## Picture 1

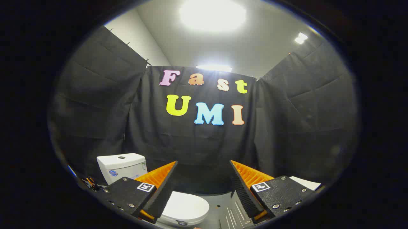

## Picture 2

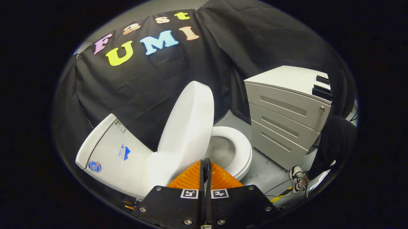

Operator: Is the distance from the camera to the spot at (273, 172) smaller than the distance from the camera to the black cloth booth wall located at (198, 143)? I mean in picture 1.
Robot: Yes.
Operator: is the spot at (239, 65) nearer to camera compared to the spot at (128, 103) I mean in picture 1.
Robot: No.
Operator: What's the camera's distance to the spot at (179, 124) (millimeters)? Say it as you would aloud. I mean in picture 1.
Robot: One thousand one hundred ninety-one millimetres.
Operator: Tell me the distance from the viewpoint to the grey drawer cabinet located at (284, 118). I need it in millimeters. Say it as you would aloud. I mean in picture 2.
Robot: Three hundred ten millimetres.
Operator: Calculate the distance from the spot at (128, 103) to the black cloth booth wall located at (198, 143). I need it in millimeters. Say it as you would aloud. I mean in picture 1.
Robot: One thousand ninety-seven millimetres.
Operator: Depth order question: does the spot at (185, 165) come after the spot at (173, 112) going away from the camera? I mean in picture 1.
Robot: No.
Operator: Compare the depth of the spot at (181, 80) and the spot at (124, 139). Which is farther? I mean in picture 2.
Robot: The spot at (181, 80).
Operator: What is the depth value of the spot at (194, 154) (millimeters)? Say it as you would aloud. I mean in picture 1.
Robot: One thousand eighty-six millimetres.
